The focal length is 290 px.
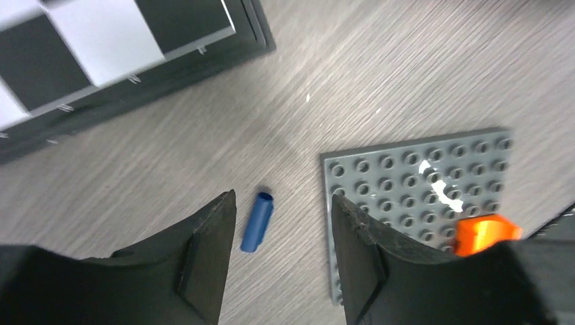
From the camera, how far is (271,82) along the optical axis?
16.8cm

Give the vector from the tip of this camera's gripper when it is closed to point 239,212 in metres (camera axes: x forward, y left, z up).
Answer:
(0.049, 0.030, -0.014)

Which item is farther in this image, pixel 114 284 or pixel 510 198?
pixel 510 198

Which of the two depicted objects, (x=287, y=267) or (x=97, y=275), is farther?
(x=287, y=267)

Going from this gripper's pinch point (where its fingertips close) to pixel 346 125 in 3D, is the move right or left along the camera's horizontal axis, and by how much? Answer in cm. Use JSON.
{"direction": "right", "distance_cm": 4.0}

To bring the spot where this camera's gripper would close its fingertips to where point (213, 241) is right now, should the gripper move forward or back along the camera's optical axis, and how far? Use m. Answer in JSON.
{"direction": "back", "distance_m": 0.044}

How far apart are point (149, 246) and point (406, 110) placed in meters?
0.165

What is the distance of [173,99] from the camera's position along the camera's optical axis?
0.540 ft

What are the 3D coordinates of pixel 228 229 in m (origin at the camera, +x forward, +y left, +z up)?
(0.132, 0.027, -0.029)

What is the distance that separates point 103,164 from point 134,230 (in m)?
0.049

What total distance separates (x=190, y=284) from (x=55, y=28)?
5.06 inches

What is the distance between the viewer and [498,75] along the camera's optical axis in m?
0.184

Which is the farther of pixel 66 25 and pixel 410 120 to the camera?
pixel 410 120

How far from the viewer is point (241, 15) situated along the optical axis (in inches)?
5.33

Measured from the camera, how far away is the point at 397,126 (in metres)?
0.188

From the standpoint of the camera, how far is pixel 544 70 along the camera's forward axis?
0.609ft

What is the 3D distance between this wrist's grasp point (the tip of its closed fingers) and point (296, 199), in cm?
5.1

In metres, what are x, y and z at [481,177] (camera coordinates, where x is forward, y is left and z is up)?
(0.200, -0.134, -0.009)

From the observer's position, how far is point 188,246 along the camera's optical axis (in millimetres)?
81

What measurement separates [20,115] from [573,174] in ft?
1.175

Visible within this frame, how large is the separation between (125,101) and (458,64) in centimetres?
19.0

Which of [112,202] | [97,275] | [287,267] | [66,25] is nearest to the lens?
[97,275]

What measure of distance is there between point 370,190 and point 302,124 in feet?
0.207

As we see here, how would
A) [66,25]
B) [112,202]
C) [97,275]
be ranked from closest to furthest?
[97,275], [66,25], [112,202]

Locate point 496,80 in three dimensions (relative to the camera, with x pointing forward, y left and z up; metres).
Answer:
(0.185, -0.133, 0.053)

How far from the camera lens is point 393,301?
0.064m

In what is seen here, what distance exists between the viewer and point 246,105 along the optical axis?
0.171 m
